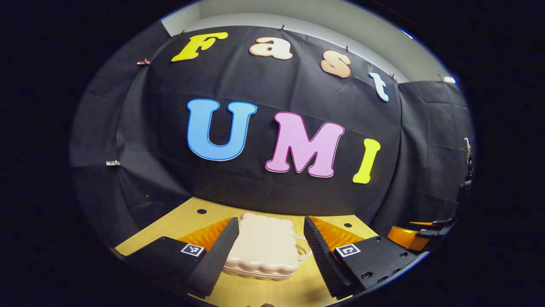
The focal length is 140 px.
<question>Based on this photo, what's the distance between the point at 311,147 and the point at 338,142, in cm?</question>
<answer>15.3</answer>
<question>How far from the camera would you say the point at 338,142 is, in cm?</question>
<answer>61.7</answer>
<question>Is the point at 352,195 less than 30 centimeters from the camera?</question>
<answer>no</answer>
